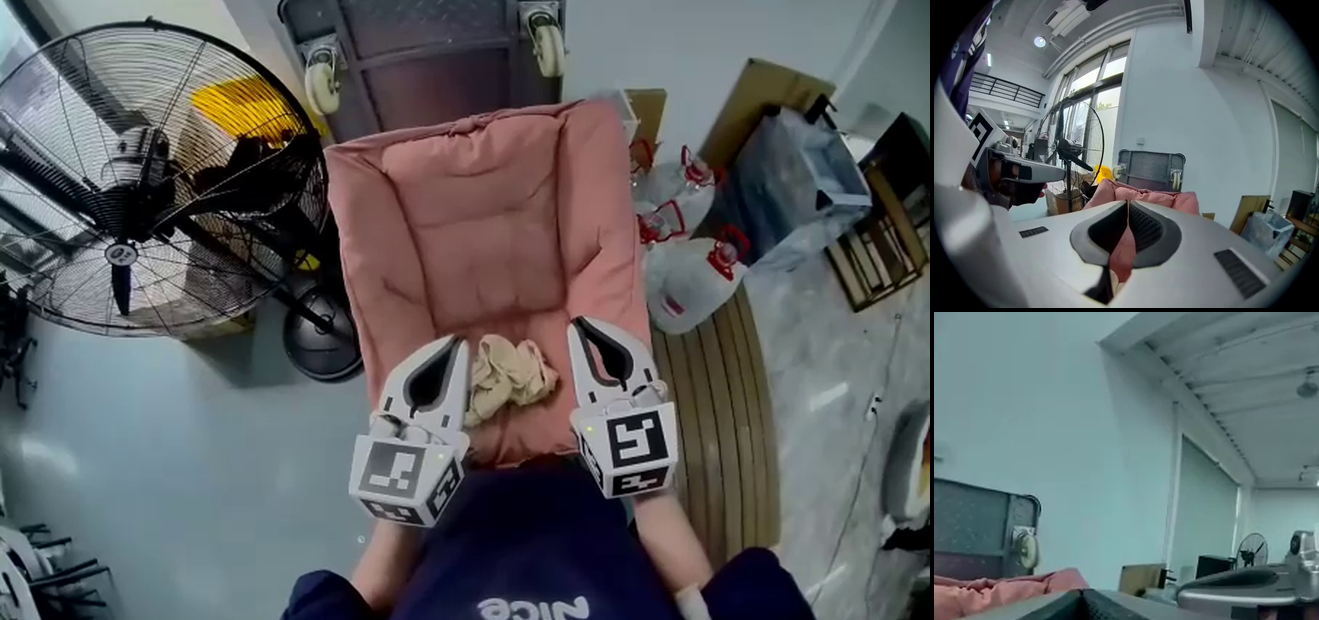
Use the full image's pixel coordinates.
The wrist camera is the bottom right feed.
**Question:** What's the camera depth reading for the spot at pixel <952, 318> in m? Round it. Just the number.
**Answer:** 0.8

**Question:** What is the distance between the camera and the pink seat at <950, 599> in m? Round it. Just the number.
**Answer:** 0.3

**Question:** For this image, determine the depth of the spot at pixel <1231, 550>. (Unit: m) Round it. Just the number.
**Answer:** 4.5

